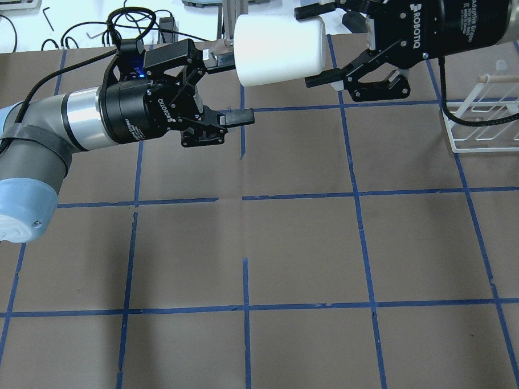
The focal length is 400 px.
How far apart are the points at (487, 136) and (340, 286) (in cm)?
49.8
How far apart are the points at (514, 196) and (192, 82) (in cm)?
77.1
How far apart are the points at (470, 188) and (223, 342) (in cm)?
62.3
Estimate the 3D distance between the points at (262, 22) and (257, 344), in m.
0.569
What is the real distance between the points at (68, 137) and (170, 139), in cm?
48.2
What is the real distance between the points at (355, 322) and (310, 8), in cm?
58.7
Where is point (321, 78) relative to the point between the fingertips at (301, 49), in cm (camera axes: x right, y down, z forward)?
2.1, 2.8, 0.4
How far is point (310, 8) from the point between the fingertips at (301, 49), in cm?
4.0
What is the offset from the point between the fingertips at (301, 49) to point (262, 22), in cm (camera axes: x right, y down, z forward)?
-4.1, -2.4, -0.8
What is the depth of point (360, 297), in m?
0.783
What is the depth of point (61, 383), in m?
0.745
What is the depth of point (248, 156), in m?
0.929
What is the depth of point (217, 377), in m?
0.737
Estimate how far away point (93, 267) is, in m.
0.835
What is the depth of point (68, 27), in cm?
122.7
